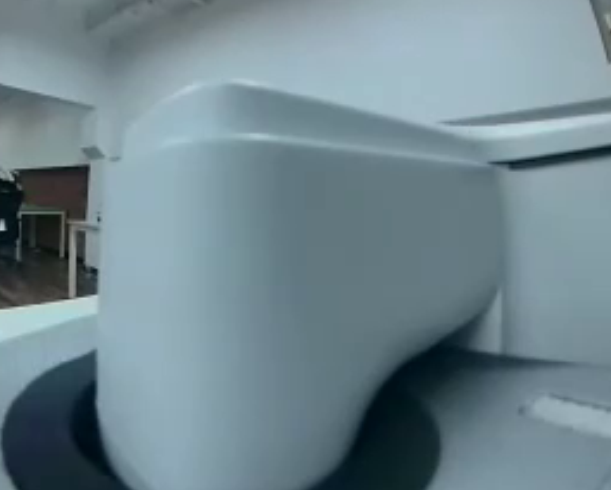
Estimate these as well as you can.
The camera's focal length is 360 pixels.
<question>So how far away from us is the point at [250, 46] in this picture? [meters] Reply in plain English.</question>
<answer>Around 2.64 m.</answer>
<question>Which has the lower depth value, the point at [300, 22] or the point at [101, 63]? Reply in plain English.</question>
<answer>It looks like the point at [300, 22] is nearer.</answer>
<question>Quick one: depth of the point at [58, 32]? [meters] Reply in plain English.</question>
<answer>Its depth is about 2.74 m.</answer>
<question>From the camera, how far is the point at [414, 44]? [meters] Reply in plain English.</question>
<answer>Approximately 2.15 m.</answer>
